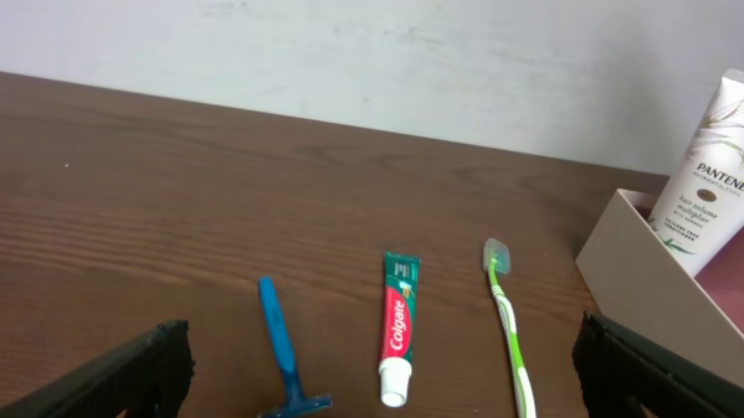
### Suppose the toothbrush handle at (509, 319) gets carried past the blue plastic razor at (286, 354) to its far side. Would it go left or right across the image?
Left.

### Which direction, left or right, must x grow across the image so that the toothbrush handle at (509, 319) gets a smaller x than the blue plastic razor at (286, 354)?
Left.

